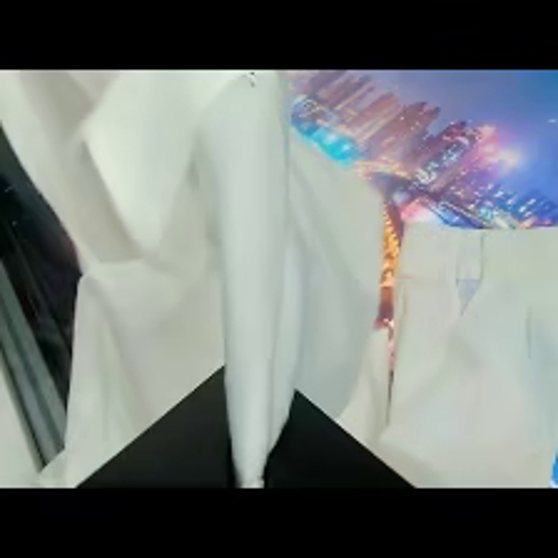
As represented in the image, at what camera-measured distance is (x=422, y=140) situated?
68.0cm

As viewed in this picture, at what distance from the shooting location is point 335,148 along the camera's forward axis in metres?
0.722

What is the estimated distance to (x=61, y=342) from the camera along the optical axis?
63.5 centimetres

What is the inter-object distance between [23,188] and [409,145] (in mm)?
538

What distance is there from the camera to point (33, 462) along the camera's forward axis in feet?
1.823

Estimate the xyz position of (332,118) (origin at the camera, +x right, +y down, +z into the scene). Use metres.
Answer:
(0.119, -0.252, 0.751)

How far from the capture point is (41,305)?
2.230 ft

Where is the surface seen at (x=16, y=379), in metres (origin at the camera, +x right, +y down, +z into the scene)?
(-0.247, 0.077, 0.624)

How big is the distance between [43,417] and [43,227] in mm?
288

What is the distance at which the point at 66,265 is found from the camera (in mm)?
704

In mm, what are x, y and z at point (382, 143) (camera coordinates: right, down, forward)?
(171, -203, 698)

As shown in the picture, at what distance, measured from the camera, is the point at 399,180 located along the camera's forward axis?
65.8cm

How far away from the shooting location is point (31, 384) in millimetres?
613

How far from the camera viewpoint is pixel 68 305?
0.664 meters

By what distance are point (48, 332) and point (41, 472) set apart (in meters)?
0.169

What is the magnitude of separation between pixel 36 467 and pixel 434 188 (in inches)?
20.13
